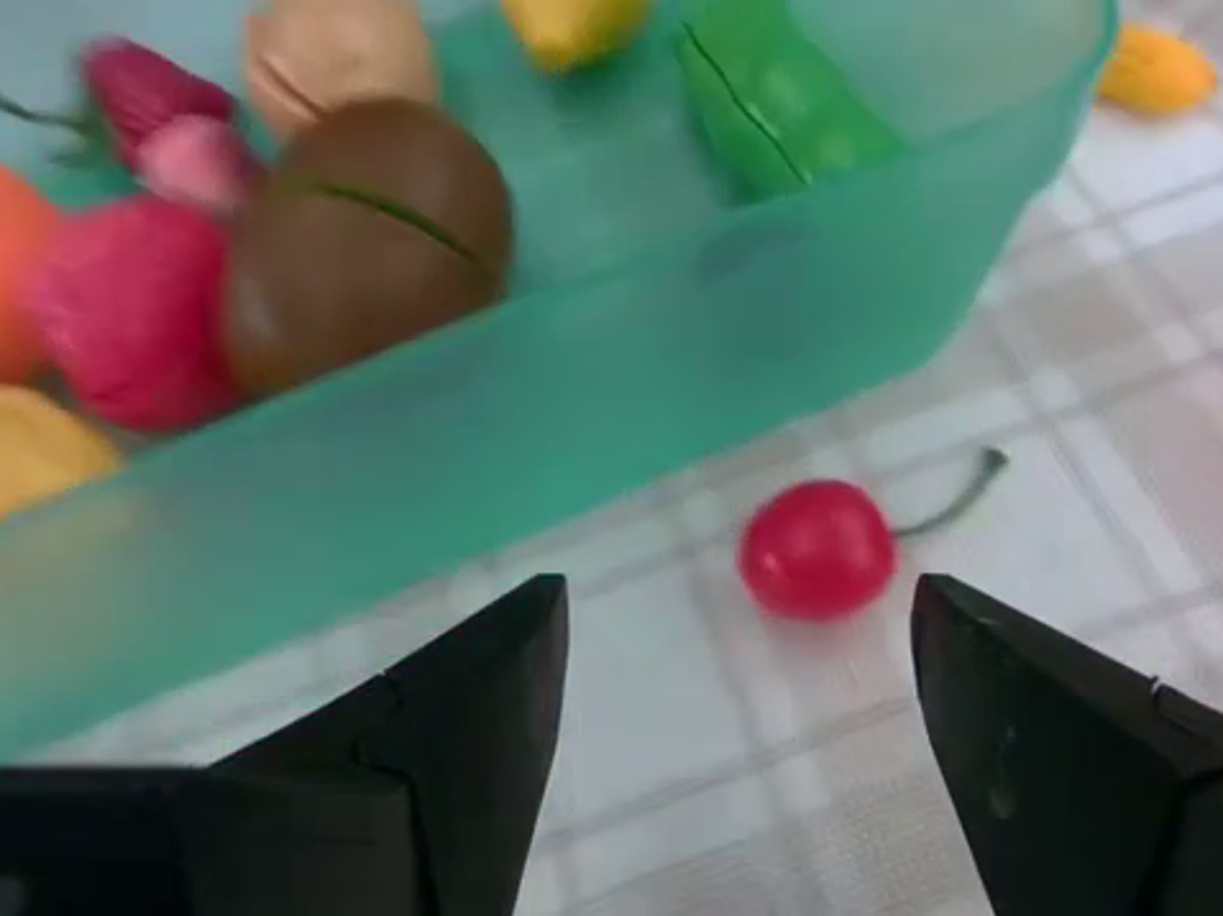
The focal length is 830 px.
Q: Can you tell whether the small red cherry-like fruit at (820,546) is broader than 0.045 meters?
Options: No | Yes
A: No
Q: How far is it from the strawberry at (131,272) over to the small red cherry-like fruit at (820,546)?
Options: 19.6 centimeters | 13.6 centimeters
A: 13.6 centimeters
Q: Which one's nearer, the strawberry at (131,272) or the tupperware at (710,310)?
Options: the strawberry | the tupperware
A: the tupperware
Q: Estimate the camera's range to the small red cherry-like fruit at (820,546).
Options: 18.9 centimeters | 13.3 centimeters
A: 13.3 centimeters
